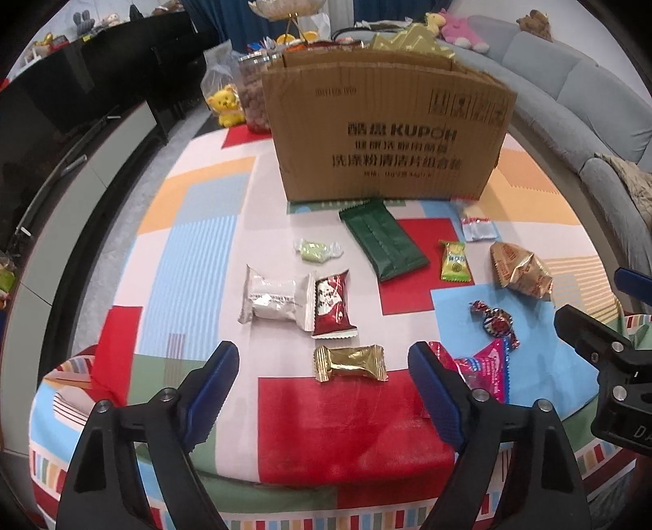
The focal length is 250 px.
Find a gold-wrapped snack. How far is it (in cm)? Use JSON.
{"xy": [365, 361], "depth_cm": 17.9}
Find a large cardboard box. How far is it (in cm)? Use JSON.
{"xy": [363, 124], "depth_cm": 18.7}
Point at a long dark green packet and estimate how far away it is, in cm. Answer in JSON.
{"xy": [392, 255], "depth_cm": 22.6}
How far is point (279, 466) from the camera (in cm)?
15.2
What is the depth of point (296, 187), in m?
0.253
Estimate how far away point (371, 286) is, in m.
0.222
